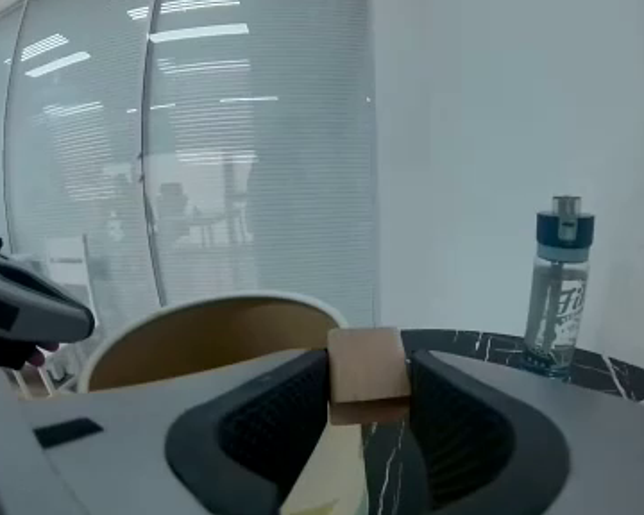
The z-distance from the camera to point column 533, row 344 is 27.7 cm.
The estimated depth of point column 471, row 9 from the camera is 58.6 cm.
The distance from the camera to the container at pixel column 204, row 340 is 25.4 cm.
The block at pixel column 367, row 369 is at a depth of 11.2 cm.
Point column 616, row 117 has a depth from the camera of 27.3 cm.
